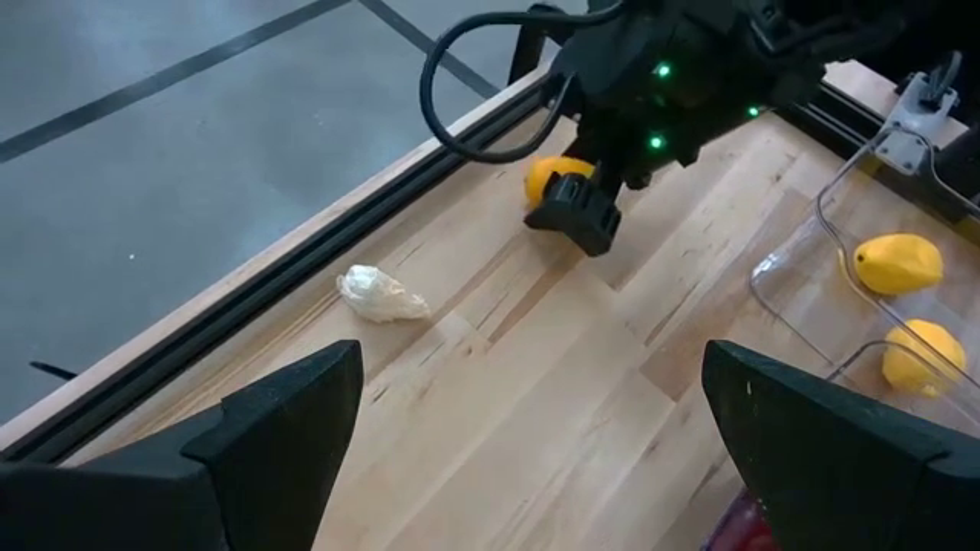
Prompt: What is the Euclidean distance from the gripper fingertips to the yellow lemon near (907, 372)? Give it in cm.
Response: 43.6 cm

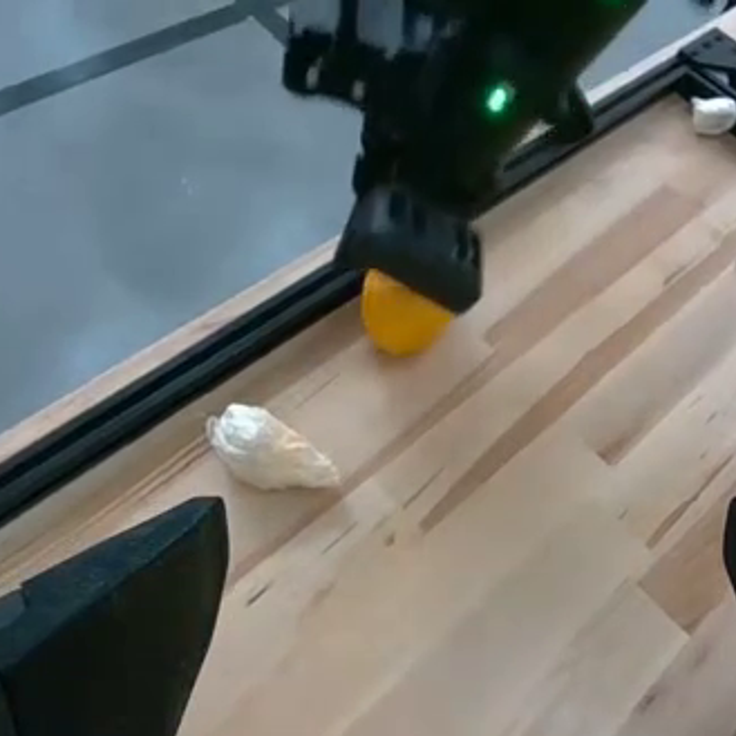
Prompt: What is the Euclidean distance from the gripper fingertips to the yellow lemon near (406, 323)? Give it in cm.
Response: 31.1 cm

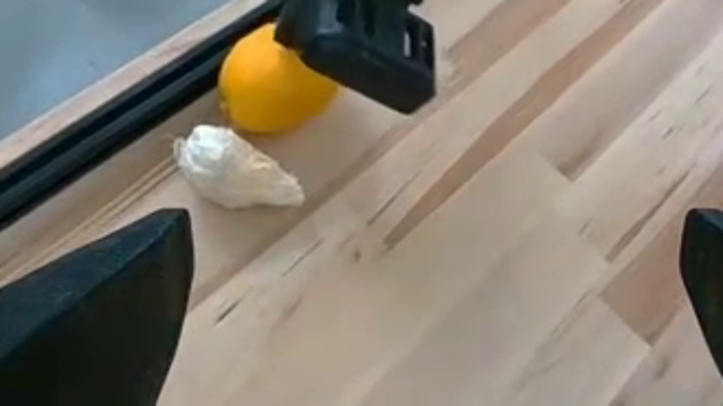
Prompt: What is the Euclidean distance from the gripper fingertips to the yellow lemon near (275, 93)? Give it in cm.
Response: 28.0 cm

